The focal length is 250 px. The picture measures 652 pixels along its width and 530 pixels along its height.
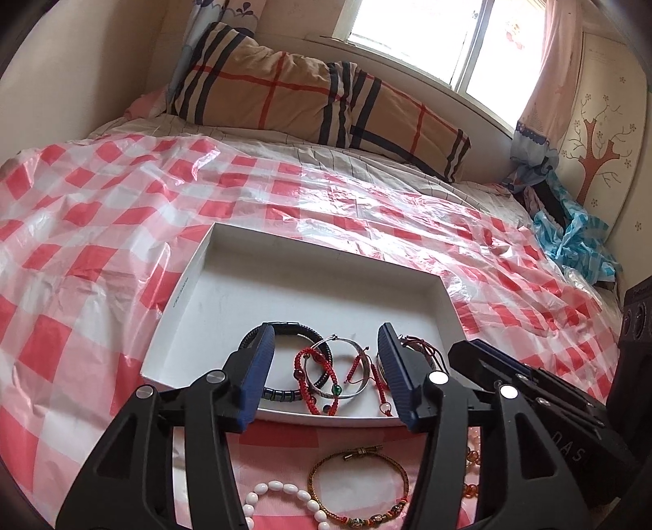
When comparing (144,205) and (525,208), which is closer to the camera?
(144,205)

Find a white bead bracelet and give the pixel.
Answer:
[281, 493]

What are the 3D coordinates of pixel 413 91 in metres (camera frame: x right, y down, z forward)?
(0.373, -0.736, 0.822)

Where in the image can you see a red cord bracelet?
(304, 367)

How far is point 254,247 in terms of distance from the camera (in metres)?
0.270

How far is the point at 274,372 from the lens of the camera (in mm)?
188

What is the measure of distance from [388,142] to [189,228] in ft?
2.554

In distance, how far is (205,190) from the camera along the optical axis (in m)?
0.421

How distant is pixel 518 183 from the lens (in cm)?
103.9

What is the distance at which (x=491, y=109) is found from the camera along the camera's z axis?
966 millimetres

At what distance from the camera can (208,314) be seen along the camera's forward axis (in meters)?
0.209

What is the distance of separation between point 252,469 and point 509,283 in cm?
52.7

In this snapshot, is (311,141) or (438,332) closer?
(438,332)

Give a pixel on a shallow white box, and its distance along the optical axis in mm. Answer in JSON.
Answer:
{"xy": [310, 285], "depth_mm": 273}

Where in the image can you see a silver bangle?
[353,367]

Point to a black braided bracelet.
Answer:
[294, 331]

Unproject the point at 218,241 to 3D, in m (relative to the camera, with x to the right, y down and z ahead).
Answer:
(-0.118, -0.027, 0.261)

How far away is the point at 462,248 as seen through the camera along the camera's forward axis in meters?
0.464

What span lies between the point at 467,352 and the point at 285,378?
0.450 feet

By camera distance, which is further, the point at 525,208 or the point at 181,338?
the point at 525,208

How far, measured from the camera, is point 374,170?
2.344ft

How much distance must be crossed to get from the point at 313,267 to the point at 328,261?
0.057ft

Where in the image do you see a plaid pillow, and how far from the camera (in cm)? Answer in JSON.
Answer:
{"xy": [310, 86], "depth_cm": 66.9}
